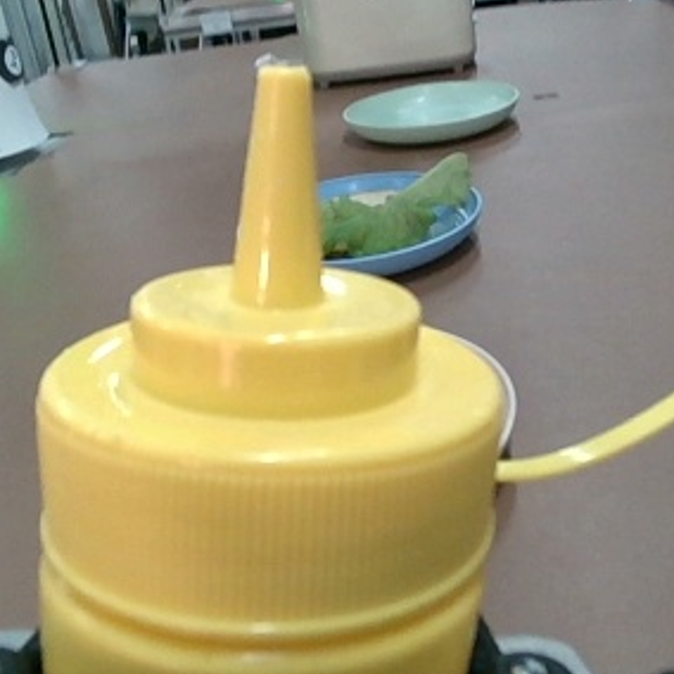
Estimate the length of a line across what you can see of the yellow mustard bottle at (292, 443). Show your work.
Physical span ≈ 4.8 cm
Endpoints: (41, 443), (497, 443)
Apparent span = 497 − 41 = 456 px
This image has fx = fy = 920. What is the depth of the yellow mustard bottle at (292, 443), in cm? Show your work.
Depth = focal length × physical span / apparent span = 920 × 4.8 / 456 = 9.7 cm
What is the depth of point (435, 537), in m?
0.096
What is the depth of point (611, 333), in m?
0.556
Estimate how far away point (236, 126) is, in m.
1.174
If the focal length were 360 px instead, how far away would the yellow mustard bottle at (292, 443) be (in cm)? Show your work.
Depth = focal length × physical span / apparent span = 360 × 4.8 / 456 = 3.8 cm
